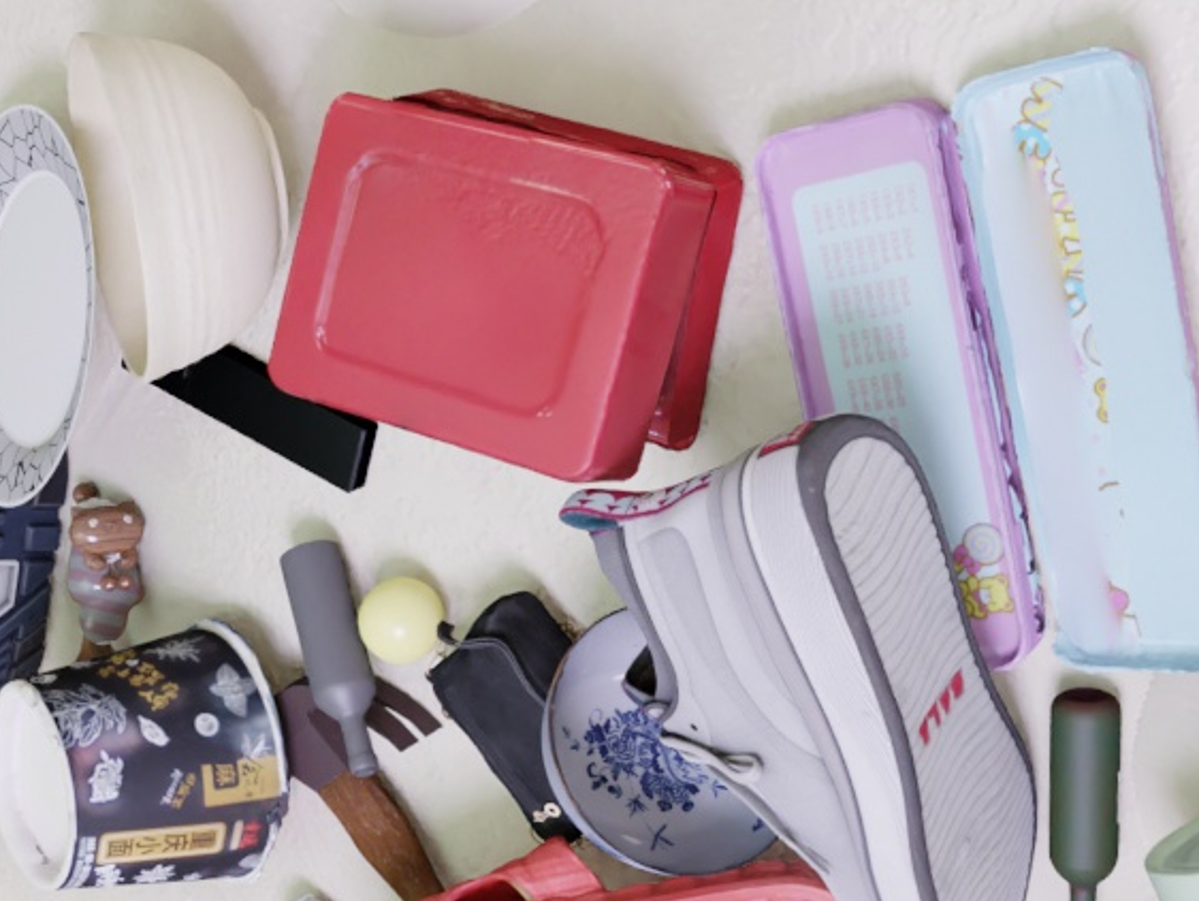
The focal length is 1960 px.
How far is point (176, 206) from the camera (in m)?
0.824
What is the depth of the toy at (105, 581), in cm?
102.5
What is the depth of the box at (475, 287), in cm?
77.0
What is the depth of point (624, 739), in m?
0.781
